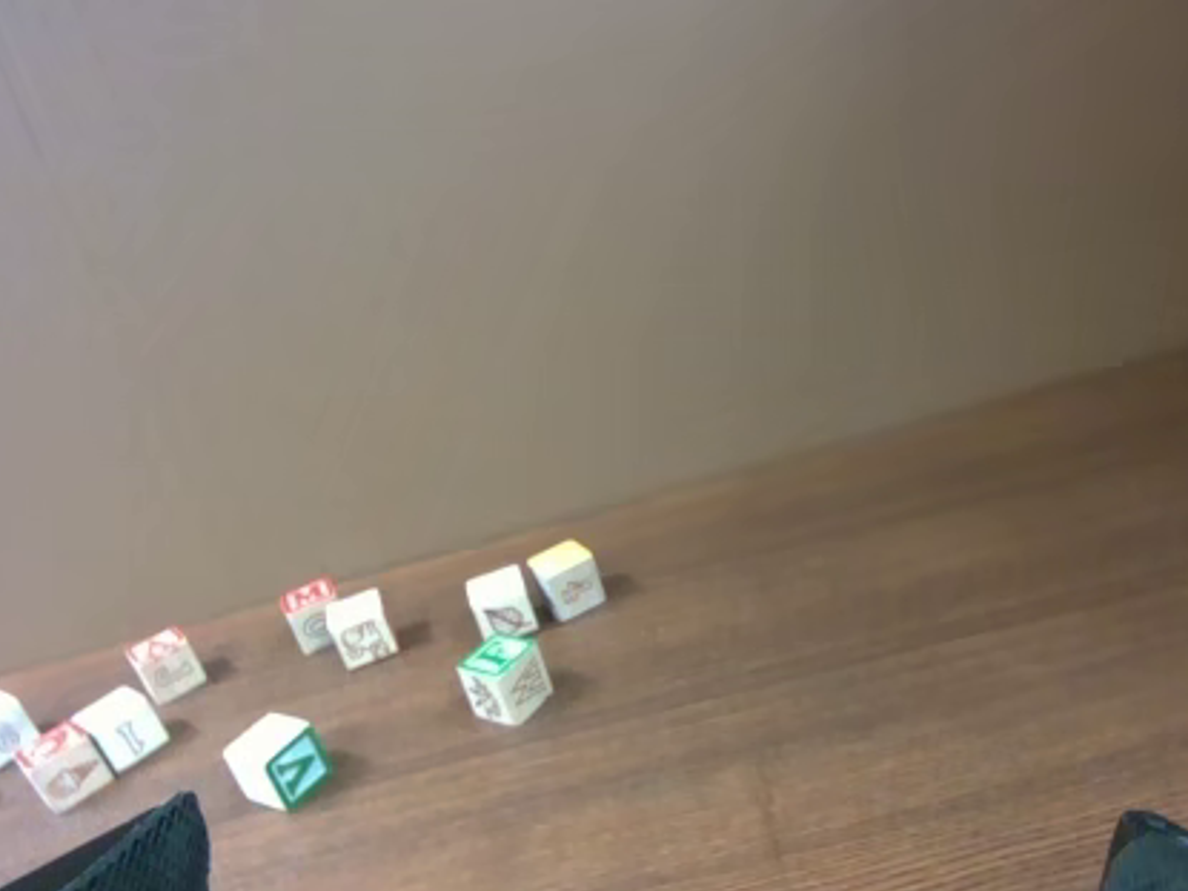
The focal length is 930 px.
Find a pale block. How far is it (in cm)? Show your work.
Pixel: (121, 720)
Edges: (100, 699), (142, 754)
Apparent span = √((142 - 100)² + (754 - 699)²) = 69 px
Real span ≈ 3.6 cm
Distance from the camera = focal length · real span / apparent span = 930 · 3.6 / 69 = 48.5 cm
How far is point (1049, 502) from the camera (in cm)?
50.4
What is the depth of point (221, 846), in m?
0.411
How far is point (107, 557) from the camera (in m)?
0.610
